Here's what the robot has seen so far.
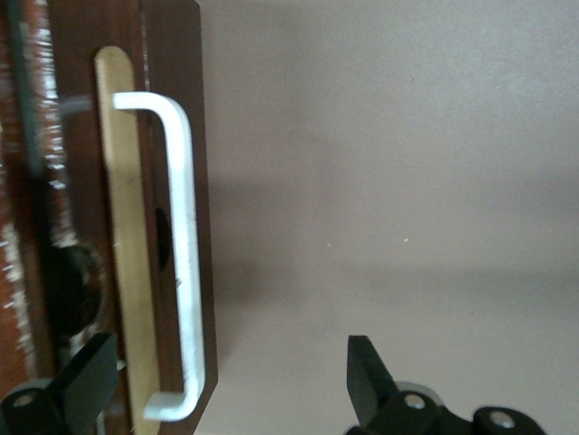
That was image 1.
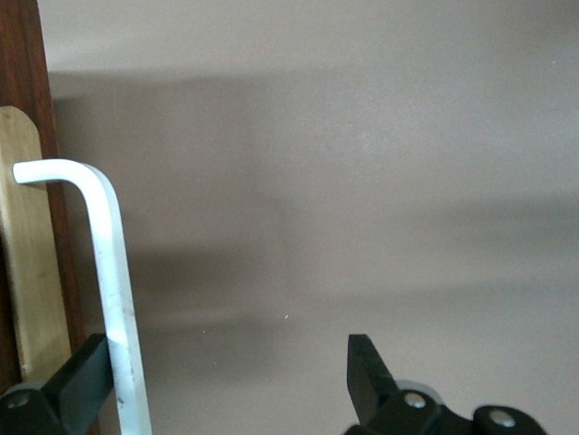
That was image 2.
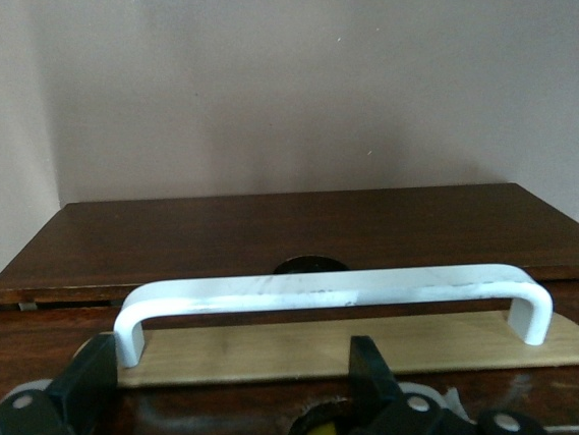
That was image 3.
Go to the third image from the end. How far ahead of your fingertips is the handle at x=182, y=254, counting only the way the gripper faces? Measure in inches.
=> 1
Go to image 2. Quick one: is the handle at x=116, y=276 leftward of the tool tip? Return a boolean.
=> True
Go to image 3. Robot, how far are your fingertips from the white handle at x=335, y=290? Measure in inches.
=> 2
